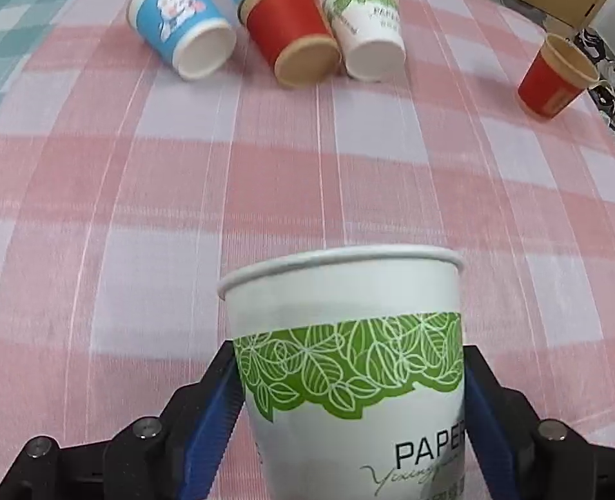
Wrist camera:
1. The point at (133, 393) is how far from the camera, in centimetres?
18.8 cm
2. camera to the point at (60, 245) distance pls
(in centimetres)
21.5 cm
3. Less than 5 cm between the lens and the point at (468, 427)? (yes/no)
no
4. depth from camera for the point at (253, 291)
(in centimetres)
9.4 cm
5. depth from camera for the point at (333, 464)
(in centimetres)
8.0 cm
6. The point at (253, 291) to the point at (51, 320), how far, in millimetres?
172 mm
